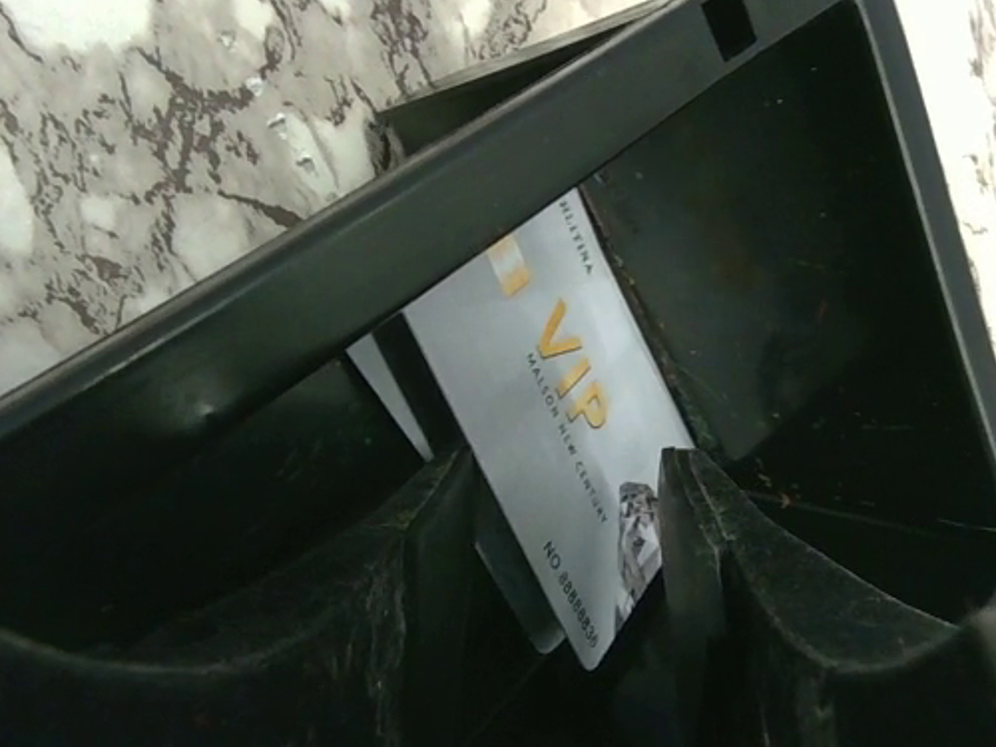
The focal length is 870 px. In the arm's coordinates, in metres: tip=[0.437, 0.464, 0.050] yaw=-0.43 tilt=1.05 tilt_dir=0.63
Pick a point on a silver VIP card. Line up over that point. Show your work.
Silver VIP card: at (524, 329)
Going straight down, the gripper lands at: (511, 452)
Offset right in the image ≈ 0.003 m
Offset up in the image ≈ 0.023 m
Image right, in the arm's axes = (cos(yaw), sin(yaw)) = (cos(-0.43), sin(-0.43)) = (0.909, -0.417)
Image up, in the arm's axes = (-sin(yaw), cos(yaw)) = (0.417, 0.909)
Move = offset right × image right + offset up × image up = 0.003 × (0.909, -0.417) + 0.023 × (0.417, 0.909) = (0.012, 0.020) m
Goal = tip + move = (0.437, 0.464) + (0.012, 0.020) = (0.449, 0.484) m
Length of the move = √(0.012² + 0.020²) = 0.023 m
Lined up before moving (within 0.02 m)? 0.023 ≥ 0.02, so no
